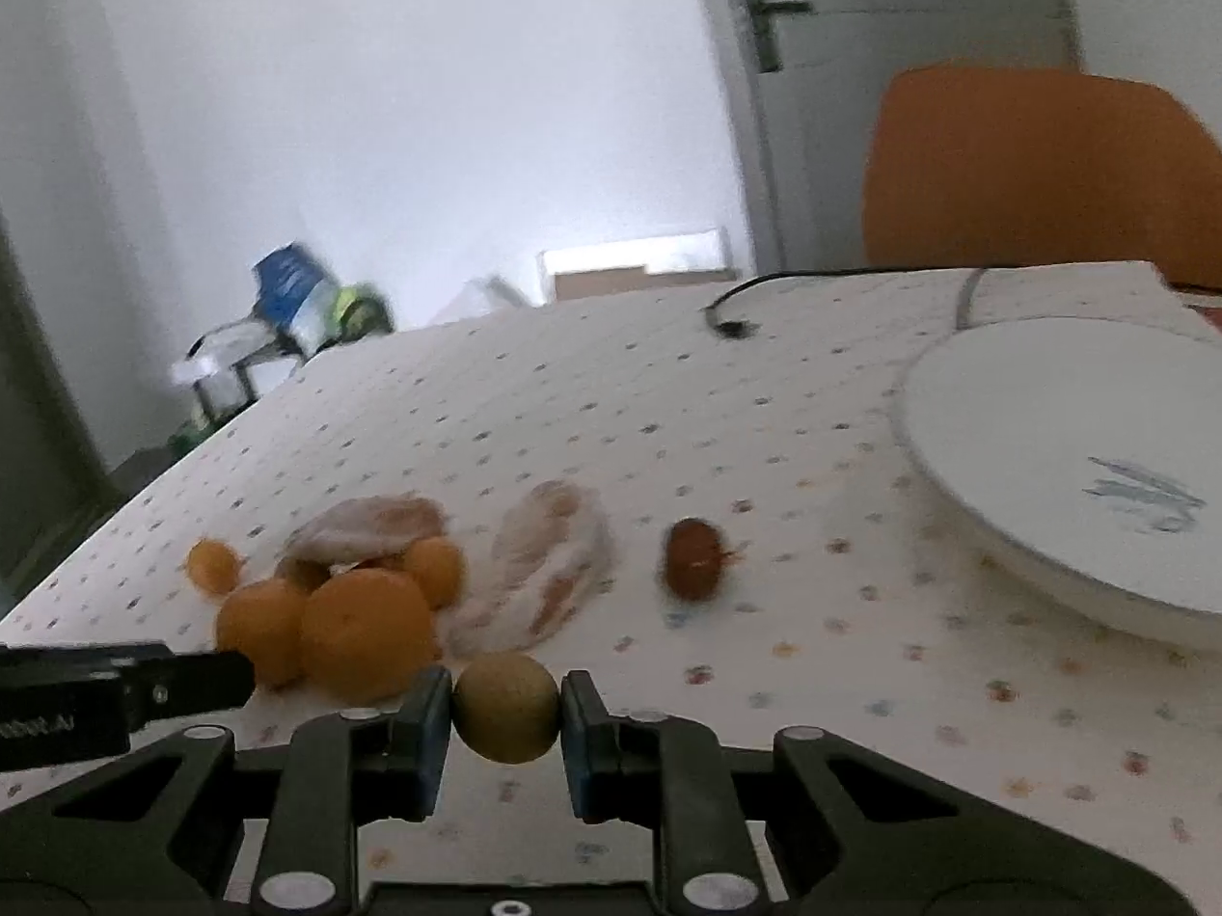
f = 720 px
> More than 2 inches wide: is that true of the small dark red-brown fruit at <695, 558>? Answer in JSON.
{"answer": false}
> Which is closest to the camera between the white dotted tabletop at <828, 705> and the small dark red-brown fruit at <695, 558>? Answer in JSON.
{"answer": "white dotted tabletop"}
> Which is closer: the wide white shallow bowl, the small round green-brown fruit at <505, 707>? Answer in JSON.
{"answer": "small round green-brown fruit"}
